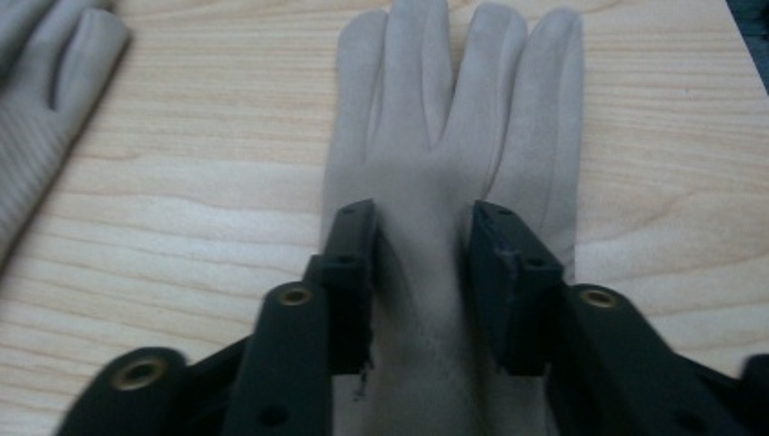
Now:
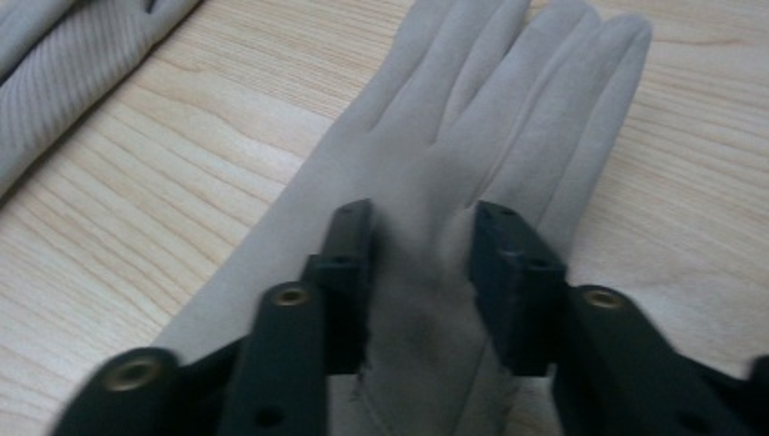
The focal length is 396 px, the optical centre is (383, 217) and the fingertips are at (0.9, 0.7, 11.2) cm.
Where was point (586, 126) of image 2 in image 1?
[559, 105]
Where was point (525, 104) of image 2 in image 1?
[498, 97]
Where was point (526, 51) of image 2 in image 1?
[481, 52]
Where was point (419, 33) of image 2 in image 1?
[362, 59]
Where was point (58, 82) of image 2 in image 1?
out of view
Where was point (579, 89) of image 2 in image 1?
[546, 74]
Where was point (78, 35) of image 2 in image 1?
out of view
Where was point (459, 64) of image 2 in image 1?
[419, 75]
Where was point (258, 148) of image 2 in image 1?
[240, 216]
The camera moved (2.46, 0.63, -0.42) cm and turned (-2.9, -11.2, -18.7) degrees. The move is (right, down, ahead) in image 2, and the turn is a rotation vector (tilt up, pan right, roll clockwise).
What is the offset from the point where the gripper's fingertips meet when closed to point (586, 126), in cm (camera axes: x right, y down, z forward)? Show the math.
Match in image 1: (559, 105)
Lens distortion: small
With the camera's turn undone = (559, 105) rotated by (2.9, 11.2, 18.7) degrees = (700, 153)
Parallax in x = 700 − 586 = 114 px
Pixels from centre = 700 − 383 = 317 px
Depth = (focal length × move right − pixels from centre × move ahead) ÷ parallax = (396 × 2.46 − 317 × (-0.42)) ÷ 114 = (974.16 − (-133.14)) ÷ 114 = 1107.3 ÷ 114 = 9.7 cm
Right of the camera = (x − centre x) × depth ÷ focal length = (586 − 383) × 9.7 ÷ 396 = 5.0 cm
Down from the camera = (y − centre y) × depth ÷ focal length = (126 − 217) × 9.7 ÷ 396 = -2.2 cm
Offset = (right, down, depth) − fingertips = (5.0, -2.2, 9.7) − (0.9, 0.7, 11.2) = (4.1, -2.9, -1.5) cm
If I closed now, would that point be between the fingertips? no
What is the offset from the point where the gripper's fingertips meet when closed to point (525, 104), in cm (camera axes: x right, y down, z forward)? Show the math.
Match in image 1: (498, 97)
Lens distortion: small
With the camera's turn undone = (498, 97) rotated by (2.9, 11.2, 18.7) degrees = (630, 125)
Parallax in x = 630 − 525 = 105 px
Pixels from centre = 630 − 383 = 247 px
Depth = (focal length × move right − pixels from centre × move ahead) ÷ parallax = (396 × 2.46 − 247 × (-0.42)) ÷ 105 = (974.16 − (-103.74)) ÷ 105 = 1077.9 ÷ 105 = 10.3 cm
Right of the camera = (x − centre x) × depth ÷ focal length = (525 − 383) × 10.3 ÷ 396 = 3.7 cm
Down from the camera = (y − centre y) × depth ÷ focal length = (104 − 217) × 10.3 ÷ 396 = -2.9 cm
Offset = (right, down, depth) − fingertips = (3.7, -2.9, 10.3) − (0.9, 0.7, 11.2) = (2.8, -3.6, -0.9) cm
If I closed now, would that point be between the fingertips? no
